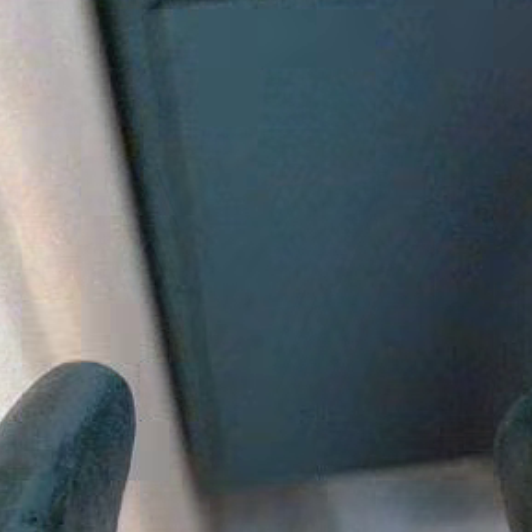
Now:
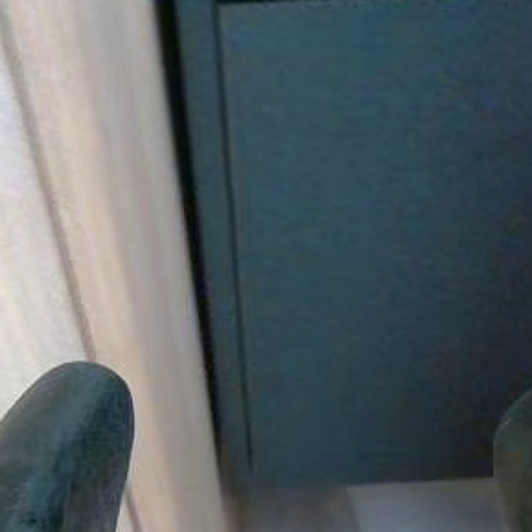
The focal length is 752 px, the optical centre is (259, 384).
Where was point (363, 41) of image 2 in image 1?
[306, 34]
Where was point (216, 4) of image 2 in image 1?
[156, 2]
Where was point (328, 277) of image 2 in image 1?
[286, 270]
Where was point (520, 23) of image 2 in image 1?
[460, 9]
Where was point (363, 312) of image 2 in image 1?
[323, 303]
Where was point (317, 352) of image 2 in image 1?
[280, 346]
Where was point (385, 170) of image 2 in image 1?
[336, 161]
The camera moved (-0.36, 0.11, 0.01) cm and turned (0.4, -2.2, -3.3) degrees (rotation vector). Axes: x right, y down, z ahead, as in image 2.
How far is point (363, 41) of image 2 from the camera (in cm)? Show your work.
Match in image 1: (306, 34)
Lens distortion: small
Corrected for the turn = (306, 34) rotated by (-0.4, 2.2, 3.3) degrees = (355, 43)
Disparity in x = 355 - 363 = -8 px, too small to triangulate
Depth by eye ~ 32.5 cm
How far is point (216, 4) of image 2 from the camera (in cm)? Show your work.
Match in image 1: (156, 2)
Lens distortion: small
Corrected for the turn = (156, 2) rotated by (-0.4, 2.2, 3.3) degrees = (207, 6)
Disparity in x = 207 - 216 = -9 px, too small to triangulate
Depth by eye ~ 31.3 cm
